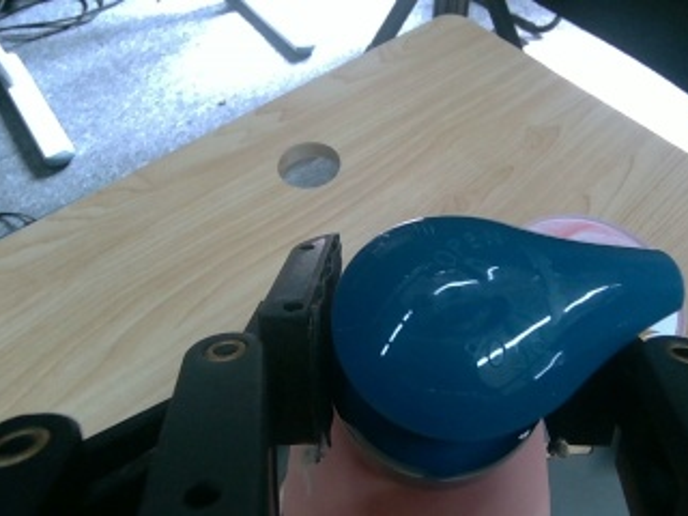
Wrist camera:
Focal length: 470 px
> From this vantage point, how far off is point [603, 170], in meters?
0.356 m, roughly.
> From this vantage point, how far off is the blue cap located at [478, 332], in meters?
0.068 m, roughly.
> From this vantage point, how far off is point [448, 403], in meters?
0.067 m, roughly.
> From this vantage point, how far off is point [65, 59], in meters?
1.511 m, roughly.
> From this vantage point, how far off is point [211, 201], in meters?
0.364 m, roughly.
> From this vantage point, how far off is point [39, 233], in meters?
0.357 m, roughly.
